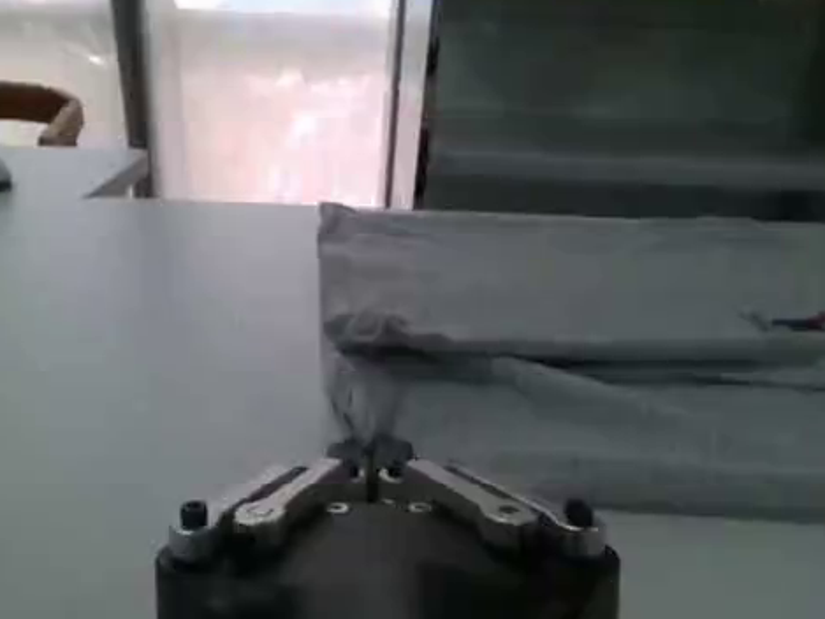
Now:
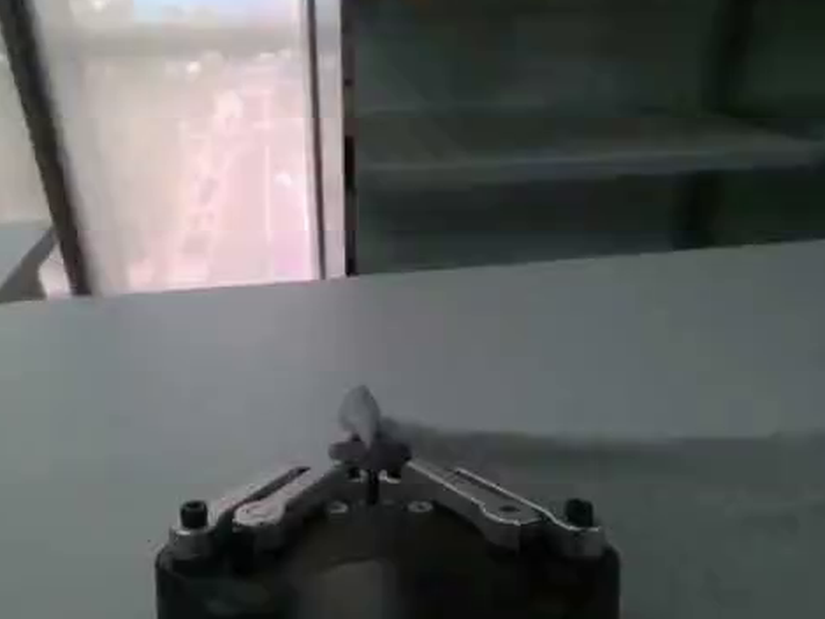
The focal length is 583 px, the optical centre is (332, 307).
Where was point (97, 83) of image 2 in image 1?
[192, 64]
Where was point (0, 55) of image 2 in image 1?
[108, 31]
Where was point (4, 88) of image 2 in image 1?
[107, 62]
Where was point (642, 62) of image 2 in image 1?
[733, 85]
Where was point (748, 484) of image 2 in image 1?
[803, 383]
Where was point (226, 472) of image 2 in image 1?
[292, 320]
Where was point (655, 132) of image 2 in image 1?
[739, 151]
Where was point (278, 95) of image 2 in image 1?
[360, 90]
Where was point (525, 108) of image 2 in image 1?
[604, 120]
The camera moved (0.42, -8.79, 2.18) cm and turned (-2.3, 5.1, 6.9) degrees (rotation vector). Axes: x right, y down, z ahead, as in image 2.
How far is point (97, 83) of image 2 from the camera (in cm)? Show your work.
In image 1: (192, 64)
Lens distortion: small
Without the rotation = (192, 64) rotated by (2.3, -5.1, -6.9) degrees = (102, 51)
Disparity in y = 51 - 83 = -32 px
Pixels from centre = 51 - 307 = -256 px
Depth = (focal length · move down - pixels from centre · move ahead) / disparity = (583 · (-8.79) - (-256) · 2.18) / (-32) = (-5124.57 - (-558.08)) / (-32) = -4566.49 / (-32) = 142.7 cm
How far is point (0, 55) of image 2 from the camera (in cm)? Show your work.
In image 1: (108, 31)
Lens distortion: small
Without the rotation = (108, 31) rotated by (2.3, -5.1, -6.9) degrees = (5, 23)
Disparity in y = 23 - 55 = -32 px
Pixels from centre = 23 - 307 = -284 px
Depth = (focal length · move down - pixels from centre · move ahead) / disparity = (583 · (-8.79) - (-284) · 2.18) / (-32) = (-5124.57 - (-619.12)) / (-32) = -4505.45 / (-32) = 140.8 cm
